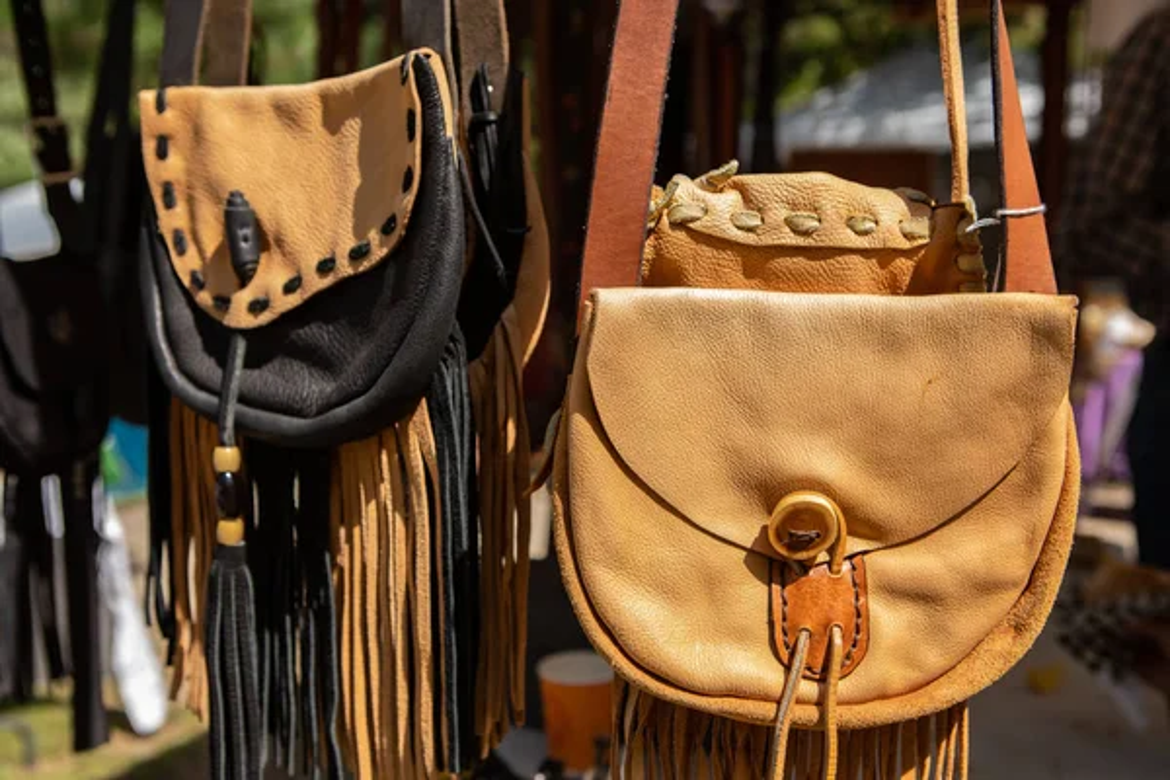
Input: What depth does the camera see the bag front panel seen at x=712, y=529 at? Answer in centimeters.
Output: It's roughly 68.5 cm from the lens.
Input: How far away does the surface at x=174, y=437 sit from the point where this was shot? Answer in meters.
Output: About 0.869 m.
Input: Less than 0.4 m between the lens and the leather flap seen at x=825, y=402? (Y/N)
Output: N
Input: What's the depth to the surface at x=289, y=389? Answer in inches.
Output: Roughly 30.8 in.
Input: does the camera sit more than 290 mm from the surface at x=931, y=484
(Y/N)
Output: Y
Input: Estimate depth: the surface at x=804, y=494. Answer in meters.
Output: Depth: 0.671 m.
